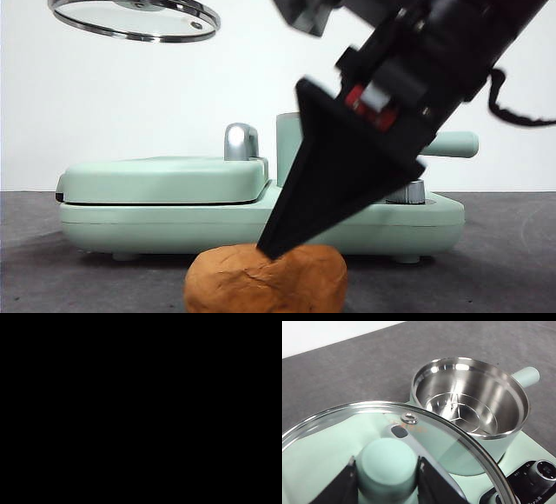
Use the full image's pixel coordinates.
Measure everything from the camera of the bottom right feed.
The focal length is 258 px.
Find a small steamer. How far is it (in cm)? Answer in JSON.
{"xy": [468, 402], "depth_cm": 40.7}
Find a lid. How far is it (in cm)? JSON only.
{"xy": [372, 468], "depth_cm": 11.1}
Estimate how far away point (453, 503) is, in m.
0.081
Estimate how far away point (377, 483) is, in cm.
10.6
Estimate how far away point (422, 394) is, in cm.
38.6
